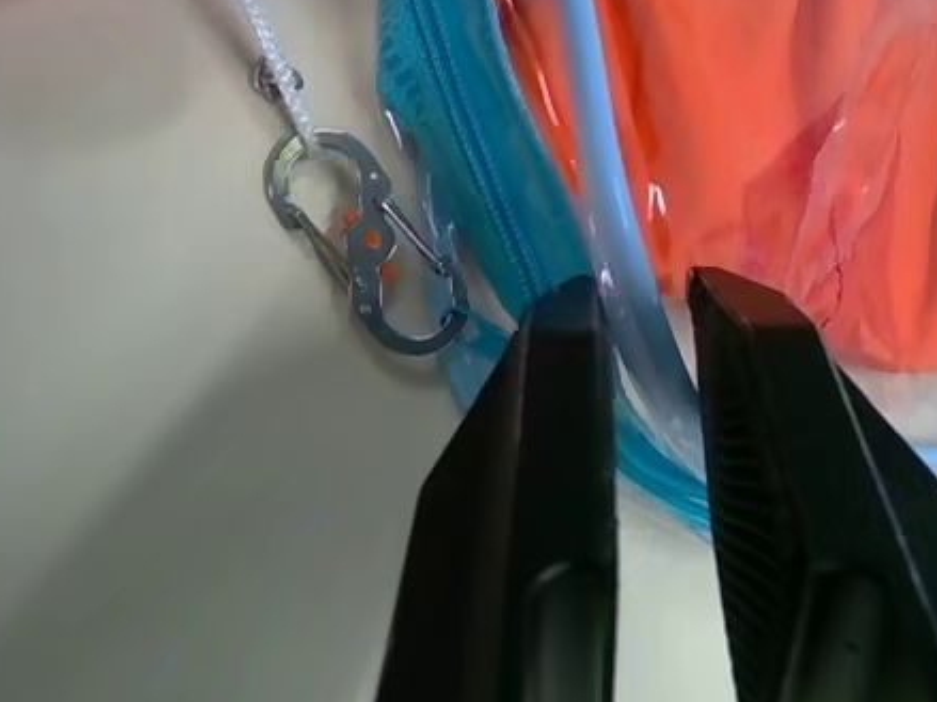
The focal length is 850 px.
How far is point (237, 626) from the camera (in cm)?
9.1
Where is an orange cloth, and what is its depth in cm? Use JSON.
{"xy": [835, 94], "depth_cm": 15.7}
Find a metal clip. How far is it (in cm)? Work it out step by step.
Position in the image: (357, 265)
Opposite edges: (327, 270), (402, 214)
Apparent size = √((402 − 327)² + (270 − 214)²) = 94 px
True size ≈ 1.3 cm
Distance = focal length × true size / apparent size = 850 × 1.3 / 94 = 11.8 cm
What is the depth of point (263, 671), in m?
0.091
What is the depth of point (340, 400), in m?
0.107
